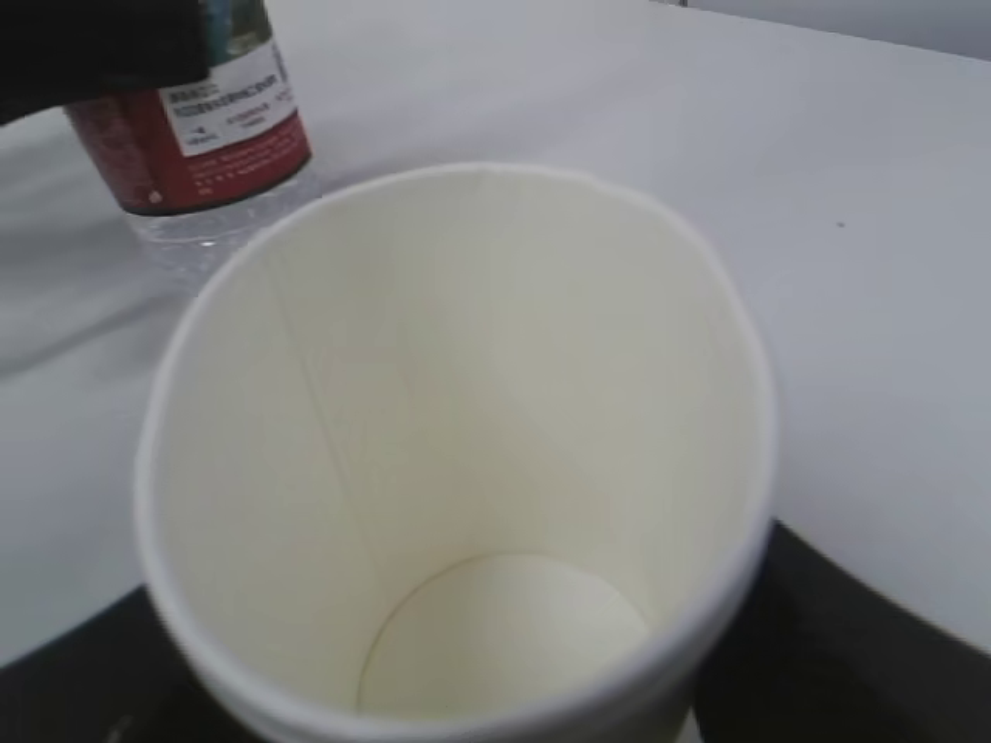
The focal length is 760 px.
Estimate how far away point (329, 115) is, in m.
0.411
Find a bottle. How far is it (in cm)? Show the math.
Location: (205, 161)
Endpoints: (121, 206), (287, 77)
Size in the image = sqrt((287 - 121)**2 + (206 - 77)**2) = 210 px
True size ~ 7.3 cm
Distance from the camera = focal length * true size / size in the image = 760 * 7.3 / 210 = 26.4 cm
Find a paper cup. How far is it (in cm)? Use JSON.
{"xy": [456, 463], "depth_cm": 14.6}
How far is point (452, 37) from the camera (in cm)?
48.7
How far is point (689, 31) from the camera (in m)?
0.433
